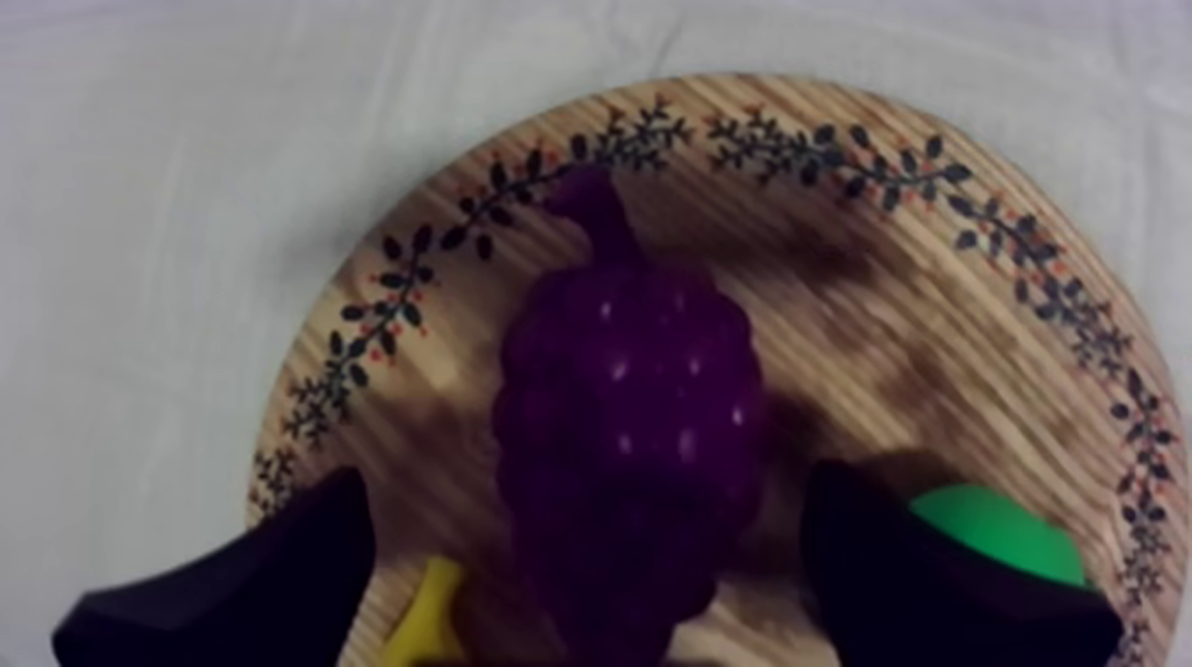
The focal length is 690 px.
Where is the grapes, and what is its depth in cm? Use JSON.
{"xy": [630, 417], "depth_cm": 14.2}
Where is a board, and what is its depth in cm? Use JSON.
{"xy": [958, 302], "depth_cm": 17.8}
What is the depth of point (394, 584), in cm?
18.9
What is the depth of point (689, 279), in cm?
14.9
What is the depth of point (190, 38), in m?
0.215
